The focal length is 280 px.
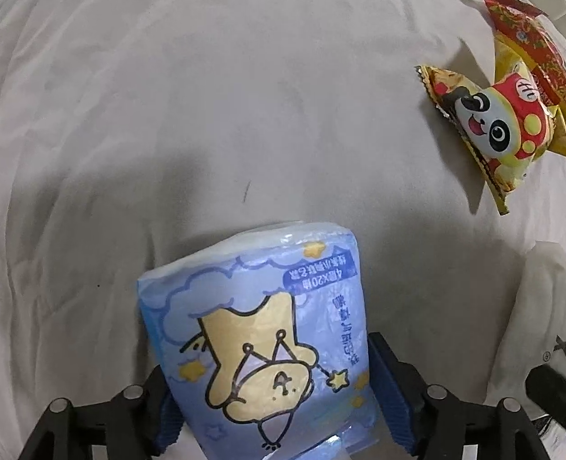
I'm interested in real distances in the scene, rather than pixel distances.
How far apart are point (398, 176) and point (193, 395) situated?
11.8 centimetres

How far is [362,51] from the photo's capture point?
0.122 metres

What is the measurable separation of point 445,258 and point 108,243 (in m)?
0.146

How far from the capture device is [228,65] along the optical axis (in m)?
0.115

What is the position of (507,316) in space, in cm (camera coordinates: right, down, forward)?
(12.6, 4.3, 11.1)

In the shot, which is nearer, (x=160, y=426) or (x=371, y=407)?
(x=160, y=426)

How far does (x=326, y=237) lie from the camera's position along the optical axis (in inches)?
3.46

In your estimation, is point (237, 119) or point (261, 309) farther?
point (237, 119)

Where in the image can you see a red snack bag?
(535,40)

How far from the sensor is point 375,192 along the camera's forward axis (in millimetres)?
114

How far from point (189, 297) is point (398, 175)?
99 millimetres

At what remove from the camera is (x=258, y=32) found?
0.117 m

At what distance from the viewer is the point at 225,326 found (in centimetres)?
7.5

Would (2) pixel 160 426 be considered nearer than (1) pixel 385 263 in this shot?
Yes

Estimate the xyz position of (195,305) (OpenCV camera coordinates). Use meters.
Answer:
(-0.025, 0.021, 0.074)

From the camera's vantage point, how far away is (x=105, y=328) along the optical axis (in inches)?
3.67

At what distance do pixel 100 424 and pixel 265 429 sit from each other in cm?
5.5

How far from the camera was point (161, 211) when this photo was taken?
0.340 feet

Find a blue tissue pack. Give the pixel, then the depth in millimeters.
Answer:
(262, 354), 77 millimeters

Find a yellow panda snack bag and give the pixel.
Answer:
(498, 131)
